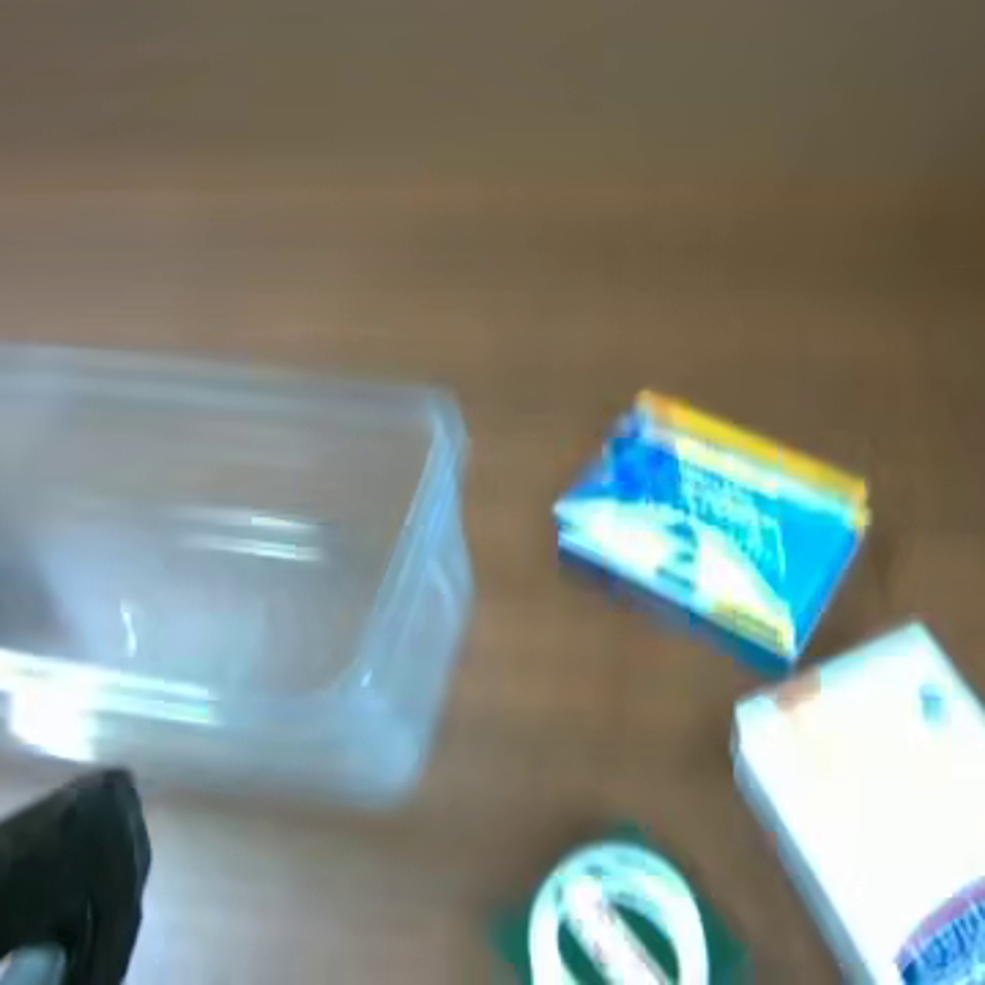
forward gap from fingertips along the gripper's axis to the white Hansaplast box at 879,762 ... 6 inches
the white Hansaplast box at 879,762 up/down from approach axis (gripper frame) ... down by 5 inches
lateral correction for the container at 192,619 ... left
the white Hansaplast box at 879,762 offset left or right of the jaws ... right by 4 inches
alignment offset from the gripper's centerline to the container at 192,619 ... left by 7 inches, down by 6 inches
